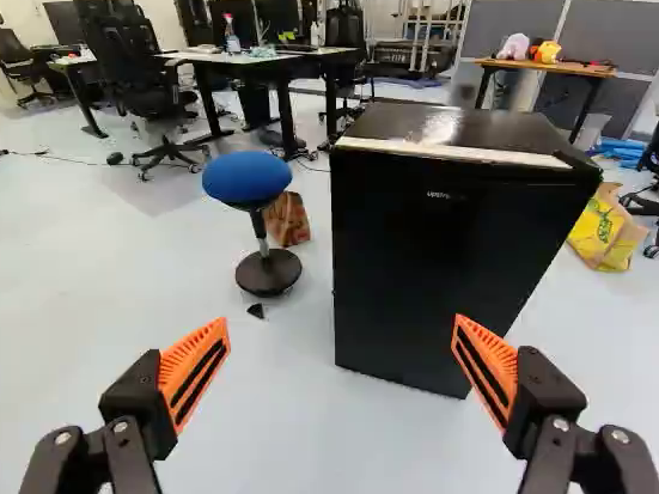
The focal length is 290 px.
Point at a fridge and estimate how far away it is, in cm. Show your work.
Position in the image: (446, 262)
Opposite edges: (330, 175), (530, 295)
Span in the image = sqrt((530 - 330)^2 + (295 - 175)^2) = 233 px
True span: about 50.6 cm
Depth = focal length * true span / span in the image = 290 * 50.6 / 233 = 63.0 cm
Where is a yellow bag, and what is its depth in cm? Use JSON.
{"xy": [604, 229], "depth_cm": 140.9}
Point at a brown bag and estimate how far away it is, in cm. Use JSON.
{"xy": [288, 219], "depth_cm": 148.3}
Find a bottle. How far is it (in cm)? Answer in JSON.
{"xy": [232, 37], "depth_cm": 193.1}
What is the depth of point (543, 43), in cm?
225.8
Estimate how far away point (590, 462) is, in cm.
10.0
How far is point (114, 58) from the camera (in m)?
1.56
